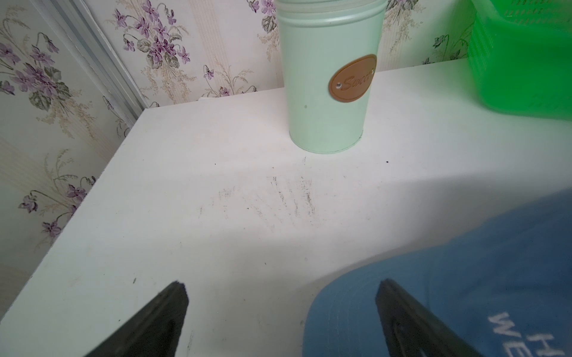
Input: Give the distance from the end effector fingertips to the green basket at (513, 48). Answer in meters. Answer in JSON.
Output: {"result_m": 0.329}
